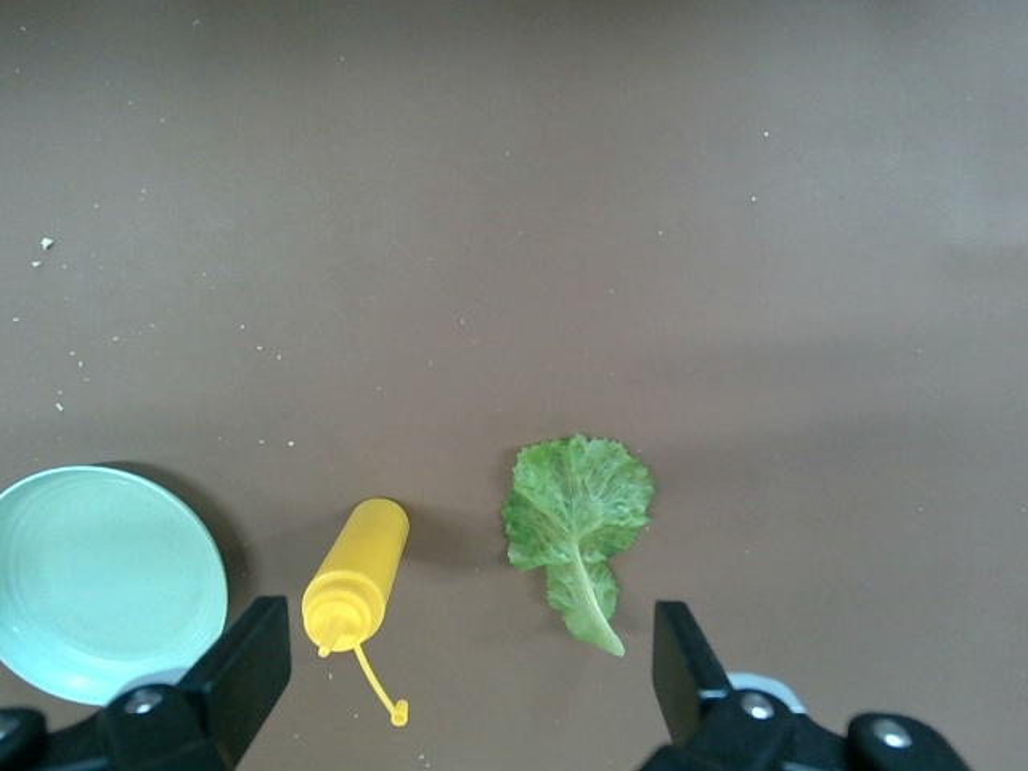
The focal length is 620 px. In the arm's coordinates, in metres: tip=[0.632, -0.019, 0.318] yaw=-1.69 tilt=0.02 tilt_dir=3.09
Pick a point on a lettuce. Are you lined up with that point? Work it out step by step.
Lettuce: pixel (580, 497)
Where the gripper would land: (499, 408)
Error right in the image ≈ 0.061 m
Error up in the image ≈ -0.067 m
Image right, in the arm's axes = (cos(yaw), sin(yaw)) = (cos(-1.69), sin(-1.69)) = (-0.119, -0.993)
Image up, in the arm's axes = (-sin(yaw), cos(yaw)) = (0.993, -0.119)
Move = error right × image right + error up × image up = 0.061 × (-0.119, -0.993) + (-0.067) × (0.993, -0.119) = (-0.074, -0.053) m
Goal = tip + move = (0.632, -0.019) + (-0.074, -0.053) = (0.558, -0.072) m
Distance to move = √((-0.074)² + (-0.053)²) = 0.091 m
Lined up (within 0.02 m)? 0.091 ≥ 0.02, so no
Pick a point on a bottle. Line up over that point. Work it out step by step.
Bottle: pixel (350, 585)
Where the gripper would land: (499, 408)
Error right in the image ≈ -0.083 m
Error up in the image ≈ -0.077 m
Image right, in the arm's axes = (cos(yaw), sin(yaw)) = (cos(-1.69), sin(-1.69)) = (-0.119, -0.993)
Image up, in the arm's axes = (-sin(yaw), cos(yaw)) = (0.993, -0.119)
Move = error right × image right + error up × image up = -0.083 × (-0.119, -0.993) + (-0.077) × (0.993, -0.119) = (-0.067, 0.092) m
Goal = tip + move = (0.632, -0.019) + (-0.067, 0.092) = (0.565, 0.073) m
Distance to move = √((-0.067)² + 0.092²) = 0.114 m
Lined up before the move (within 0.02 m)? 0.114 ≥ 0.02, so no
